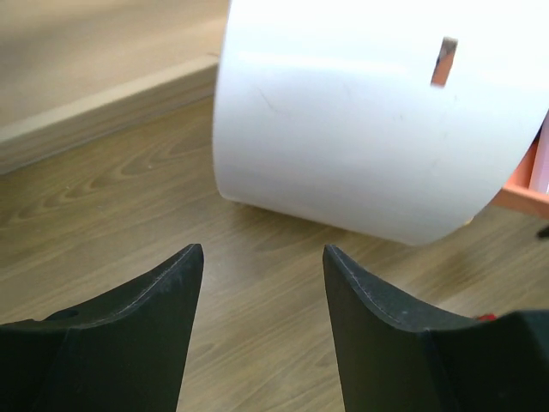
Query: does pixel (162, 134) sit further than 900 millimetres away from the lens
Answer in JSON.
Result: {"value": false}
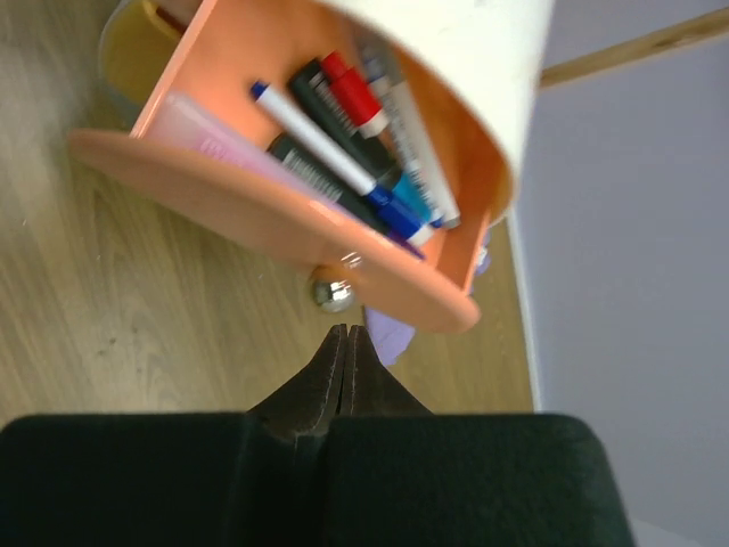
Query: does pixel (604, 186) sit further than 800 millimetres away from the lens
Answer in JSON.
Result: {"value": false}
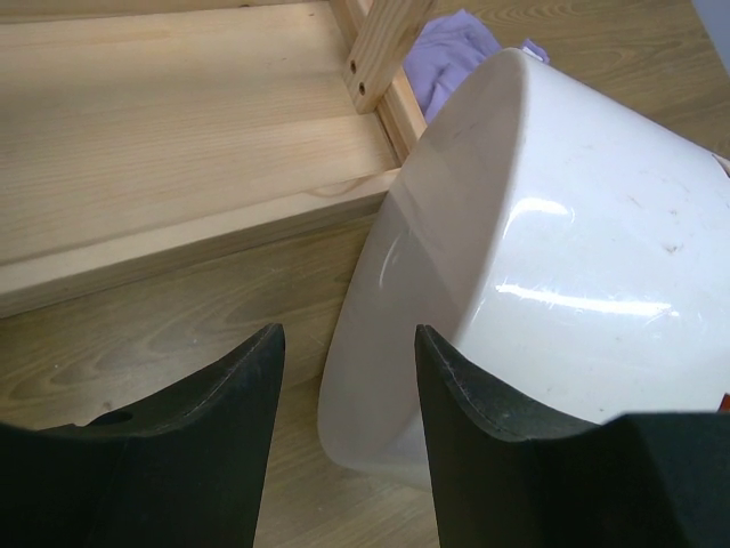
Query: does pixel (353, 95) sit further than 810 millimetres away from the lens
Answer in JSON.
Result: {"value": false}
